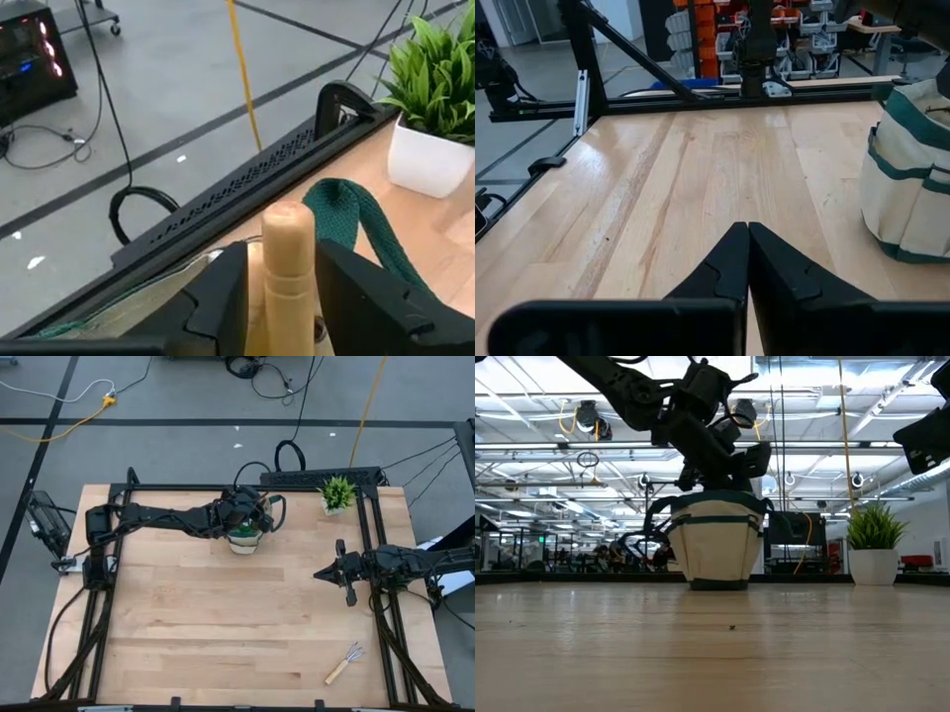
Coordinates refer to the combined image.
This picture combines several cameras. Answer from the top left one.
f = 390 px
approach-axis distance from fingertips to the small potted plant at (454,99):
19 cm
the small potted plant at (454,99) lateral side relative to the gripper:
right
